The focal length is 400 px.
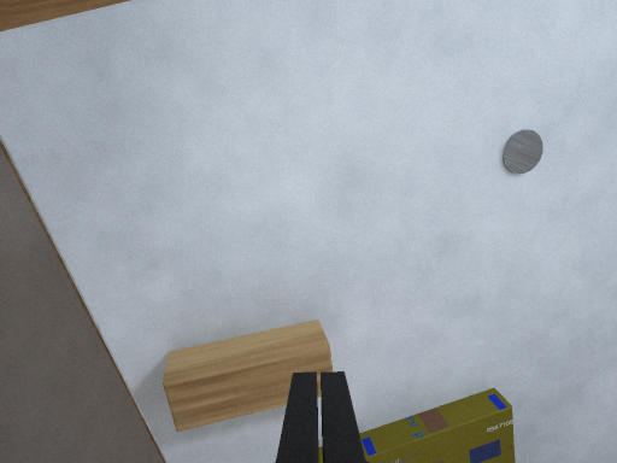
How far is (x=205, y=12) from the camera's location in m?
0.183

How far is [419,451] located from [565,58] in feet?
0.826

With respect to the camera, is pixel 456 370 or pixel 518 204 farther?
pixel 456 370

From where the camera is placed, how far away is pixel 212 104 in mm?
195

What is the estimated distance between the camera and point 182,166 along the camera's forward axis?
7.93 inches

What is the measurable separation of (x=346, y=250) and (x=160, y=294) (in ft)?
0.345

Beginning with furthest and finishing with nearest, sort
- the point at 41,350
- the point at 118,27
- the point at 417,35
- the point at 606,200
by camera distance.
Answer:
the point at 41,350 > the point at 606,200 > the point at 417,35 > the point at 118,27

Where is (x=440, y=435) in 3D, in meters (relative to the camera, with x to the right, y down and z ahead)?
(0.086, 0.133, 0.263)

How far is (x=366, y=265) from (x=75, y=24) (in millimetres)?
185

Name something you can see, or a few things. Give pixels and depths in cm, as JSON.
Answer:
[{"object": "block", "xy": [242, 373], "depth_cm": 20.8}, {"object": "coin", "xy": [522, 151], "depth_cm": 23.4}]

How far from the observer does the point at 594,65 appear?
22.9 cm

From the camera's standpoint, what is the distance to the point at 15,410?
2.116 ft

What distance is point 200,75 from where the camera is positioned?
0.626 feet

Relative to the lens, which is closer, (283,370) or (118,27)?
(118,27)

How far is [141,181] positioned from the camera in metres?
0.200

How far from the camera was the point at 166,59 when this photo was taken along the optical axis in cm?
18.6

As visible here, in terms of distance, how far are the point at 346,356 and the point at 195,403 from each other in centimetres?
9.4

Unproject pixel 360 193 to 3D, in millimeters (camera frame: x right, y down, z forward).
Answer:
(29, -21, 224)
